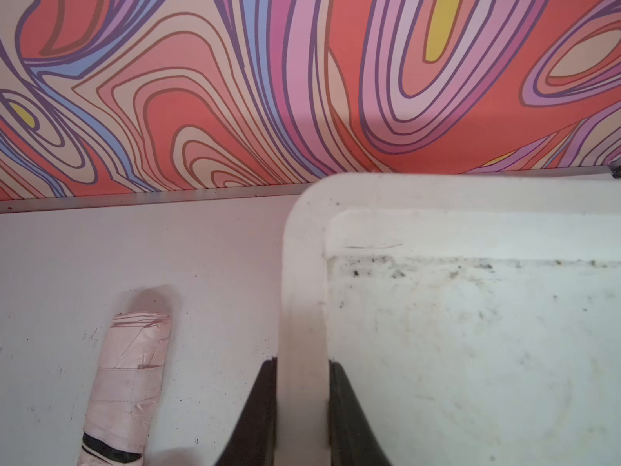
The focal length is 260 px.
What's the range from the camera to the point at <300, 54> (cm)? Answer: 28.4cm
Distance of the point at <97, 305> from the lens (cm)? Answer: 33.2cm
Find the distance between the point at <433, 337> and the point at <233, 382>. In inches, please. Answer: 10.6in
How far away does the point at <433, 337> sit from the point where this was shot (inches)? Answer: 4.6in
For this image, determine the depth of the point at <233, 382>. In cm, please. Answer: 30.9cm
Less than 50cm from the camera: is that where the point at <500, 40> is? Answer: Yes
